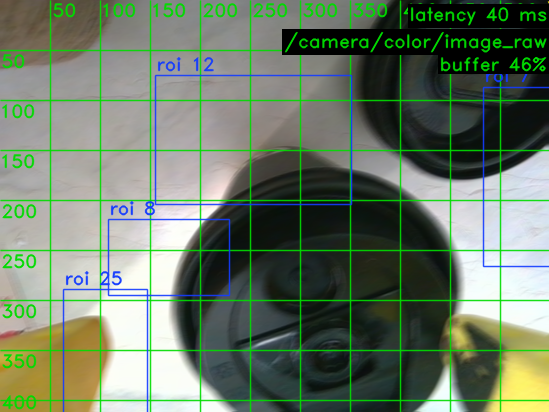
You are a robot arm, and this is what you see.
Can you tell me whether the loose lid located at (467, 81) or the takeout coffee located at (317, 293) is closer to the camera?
Pretty sure it's the takeout coffee.

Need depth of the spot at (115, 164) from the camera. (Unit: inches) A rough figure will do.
The camera is 8 inches from the spot at (115, 164).

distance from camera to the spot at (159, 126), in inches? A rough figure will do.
Around 7 inches.

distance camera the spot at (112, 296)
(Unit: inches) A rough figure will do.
9 inches, roughly.

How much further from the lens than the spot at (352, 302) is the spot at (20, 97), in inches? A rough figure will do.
By about 3 inches.

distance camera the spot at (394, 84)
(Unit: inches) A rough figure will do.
Roughly 5 inches from the viewpoint.

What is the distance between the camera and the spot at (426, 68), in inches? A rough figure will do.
The depth is 6 inches.

